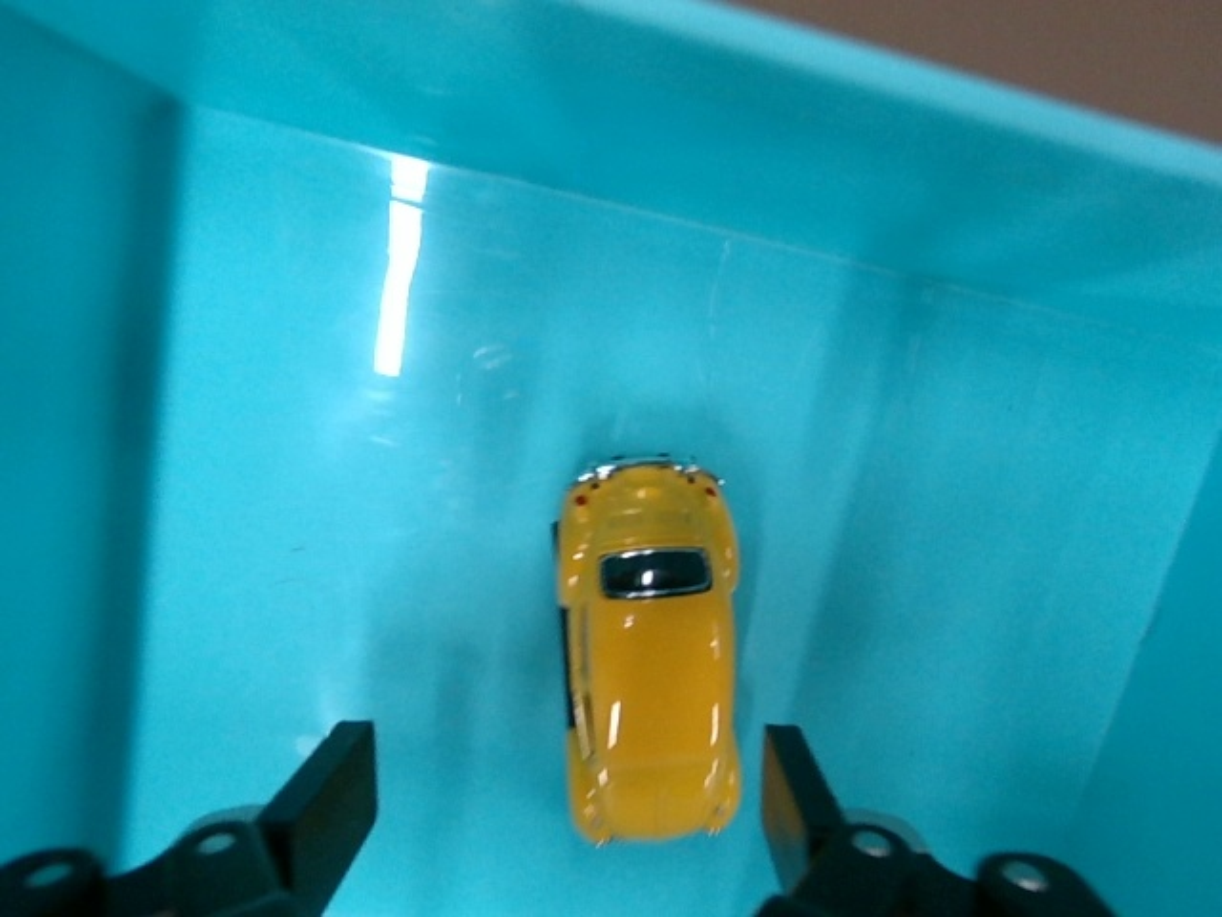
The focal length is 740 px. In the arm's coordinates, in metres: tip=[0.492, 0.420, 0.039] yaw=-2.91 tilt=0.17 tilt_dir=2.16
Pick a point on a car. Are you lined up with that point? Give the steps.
Car: pixel (648, 677)
Spot straight below the gripper: (570, 731)
Offset right in the picture ≈ 0.017 m
Offset up in the picture ≈ 0.016 m
Picture right, in the arm's axes = (cos(yaw), sin(yaw)) = (cos(-2.91), sin(-2.91)) = (-0.973, -0.230)
Picture up, in the arm's axes = (-sin(yaw), cos(yaw)) = (0.230, -0.973)
Move = offset right × picture right + offset up × picture up = 0.017 × (-0.973, -0.230) + 0.016 × (0.230, -0.973) = (-0.013, -0.019) m
Target = tip + move = (0.492, 0.420) + (-0.013, -0.019) = (0.479, 0.401) m
Distance to move = √((-0.013)² + (-0.019)²) = 0.023 m
Lined up (within 0.02 m)? 0.023 ≥ 0.02, so no
